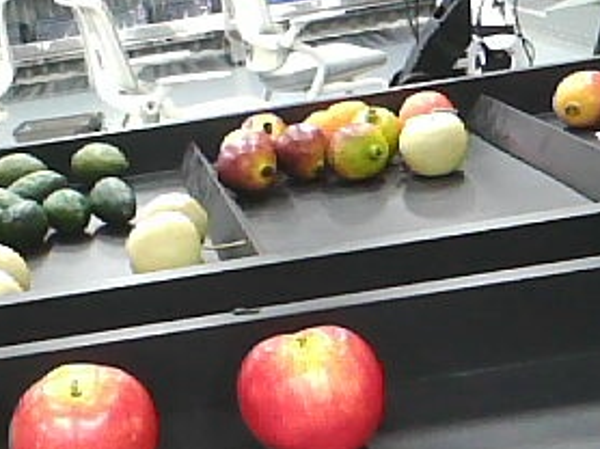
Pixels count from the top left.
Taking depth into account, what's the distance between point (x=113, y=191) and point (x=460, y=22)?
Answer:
About 135.1cm.
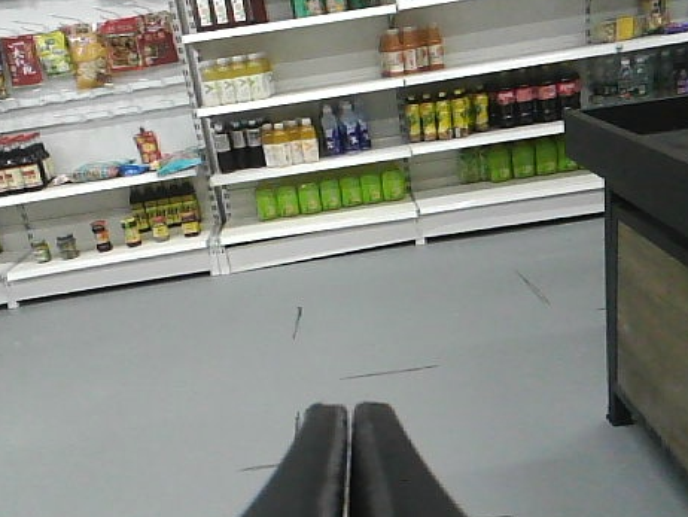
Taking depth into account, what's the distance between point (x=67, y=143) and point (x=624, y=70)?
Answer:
About 252.3cm.
